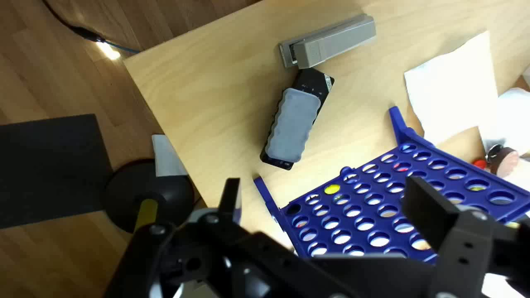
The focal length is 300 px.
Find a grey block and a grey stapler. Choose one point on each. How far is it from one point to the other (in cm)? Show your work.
Grey block: pixel (293, 124), depth: about 43.9 cm
Grey stapler: pixel (331, 41), depth: about 40.2 cm
Offset across the image: about 11.7 cm
Depth offset = 43.9 - 40.2 = 3.7 cm
Total distance = sqrt(offset across the image^2 + depth offset^2) = sqrt(11.7^2 + 3.7^2) = 12.3 cm
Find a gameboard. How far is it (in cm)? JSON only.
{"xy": [362, 207], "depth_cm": 41.5}
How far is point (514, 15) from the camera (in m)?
0.516
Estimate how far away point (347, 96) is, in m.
0.494
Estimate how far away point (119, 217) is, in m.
1.224
